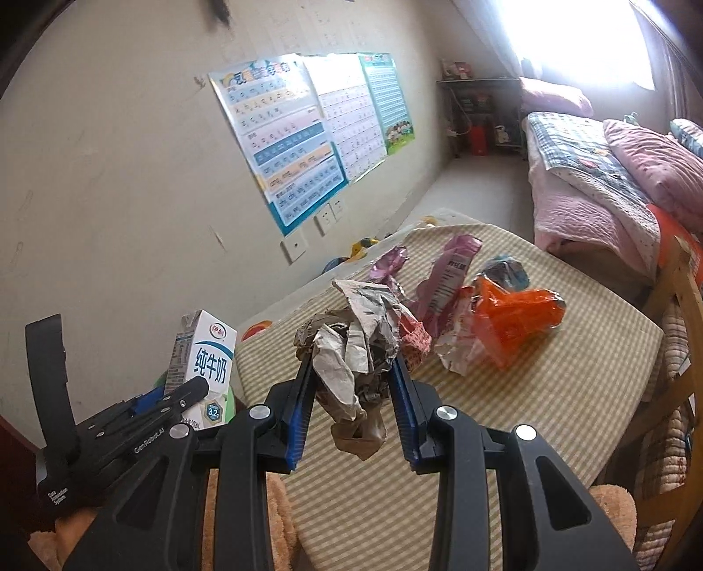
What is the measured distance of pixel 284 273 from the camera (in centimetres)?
88.0

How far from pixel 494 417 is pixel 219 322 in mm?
300

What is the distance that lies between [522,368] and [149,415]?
361mm

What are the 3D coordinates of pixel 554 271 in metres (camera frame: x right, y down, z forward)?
(0.328, -0.040, 0.347)

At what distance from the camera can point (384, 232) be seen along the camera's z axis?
133.6 centimetres

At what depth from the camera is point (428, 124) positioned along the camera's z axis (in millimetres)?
1600

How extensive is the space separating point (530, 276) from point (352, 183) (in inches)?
34.58

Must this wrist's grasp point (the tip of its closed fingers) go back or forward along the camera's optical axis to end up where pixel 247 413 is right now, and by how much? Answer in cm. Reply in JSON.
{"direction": "back", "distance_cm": 5.4}

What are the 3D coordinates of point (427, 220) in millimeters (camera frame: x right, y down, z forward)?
(164, -165, 558)

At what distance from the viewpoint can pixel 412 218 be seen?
1.483m

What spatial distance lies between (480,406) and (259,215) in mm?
742

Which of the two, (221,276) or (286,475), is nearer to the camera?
(286,475)

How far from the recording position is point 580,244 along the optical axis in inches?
13.57

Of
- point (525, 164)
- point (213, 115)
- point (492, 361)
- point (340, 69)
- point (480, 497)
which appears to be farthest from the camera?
point (525, 164)

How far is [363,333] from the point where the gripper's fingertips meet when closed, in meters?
0.031

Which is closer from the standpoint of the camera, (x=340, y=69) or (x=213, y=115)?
(x=213, y=115)

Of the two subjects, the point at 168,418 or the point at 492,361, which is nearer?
the point at 168,418

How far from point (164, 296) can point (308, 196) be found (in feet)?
1.898

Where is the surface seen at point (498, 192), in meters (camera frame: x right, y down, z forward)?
(0.946, -0.672, 1.471)

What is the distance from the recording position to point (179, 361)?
0.197m

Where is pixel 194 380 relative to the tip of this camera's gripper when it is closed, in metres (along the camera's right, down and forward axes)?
(-0.129, 0.032, 0.056)

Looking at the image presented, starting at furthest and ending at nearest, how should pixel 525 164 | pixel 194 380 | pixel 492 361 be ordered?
1. pixel 525 164
2. pixel 492 361
3. pixel 194 380

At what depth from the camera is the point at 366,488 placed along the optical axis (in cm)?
22.9

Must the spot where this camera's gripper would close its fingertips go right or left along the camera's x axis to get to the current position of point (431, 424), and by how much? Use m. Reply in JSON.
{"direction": "right", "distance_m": 0.023}

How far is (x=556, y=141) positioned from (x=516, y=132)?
4.684 ft

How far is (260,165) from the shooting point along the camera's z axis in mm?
705

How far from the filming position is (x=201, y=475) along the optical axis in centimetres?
5.9
